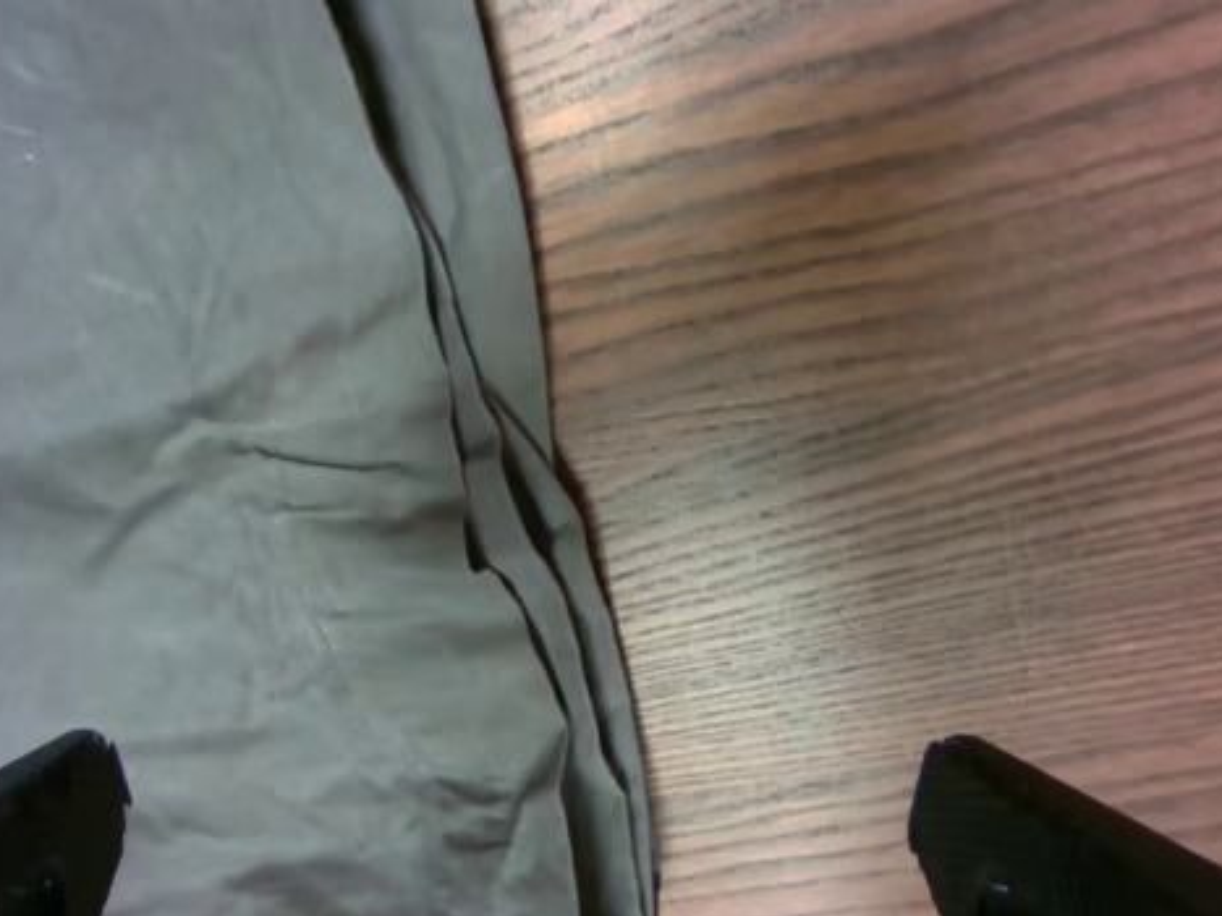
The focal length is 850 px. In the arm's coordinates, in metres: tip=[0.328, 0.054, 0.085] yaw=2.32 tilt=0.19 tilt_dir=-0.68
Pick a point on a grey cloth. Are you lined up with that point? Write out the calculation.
Grey cloth: at (126, 488)
Where the gripper would land: (606, 440)
Error right in the picture ≈ -0.119 m
Error up in the picture ≈ -0.025 m
Picture right, in the arm's axes = (cos(yaw), sin(yaw)) = (cos(2.32), sin(2.32)) = (-0.681, 0.732)
Picture up, in the arm's axes = (-sin(yaw), cos(yaw)) = (-0.732, -0.681)
Move = error right · picture right + error up · picture up = -0.119 · (-0.681, 0.732) + (-0.025) · (-0.732, -0.681) = (0.099, -0.070) m
New position = tip + move = (0.328, 0.054) + (0.099, -0.070) = (0.427, -0.016) m
Distance to move = √(0.099² + (-0.070)²) = 0.121 m
Lined up (within 0.02 m)? 0.121 ≥ 0.02, so no
